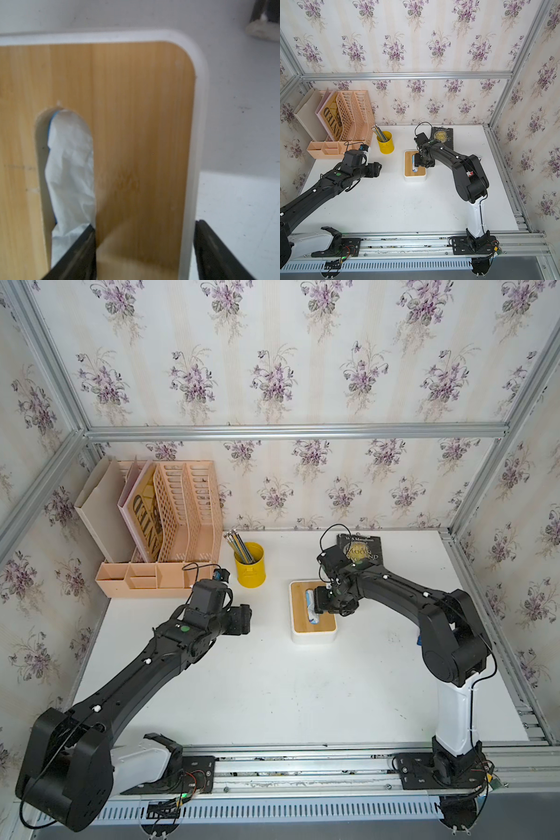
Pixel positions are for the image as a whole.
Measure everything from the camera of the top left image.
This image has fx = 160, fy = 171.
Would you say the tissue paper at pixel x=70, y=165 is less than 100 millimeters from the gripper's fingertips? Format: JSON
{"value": true}
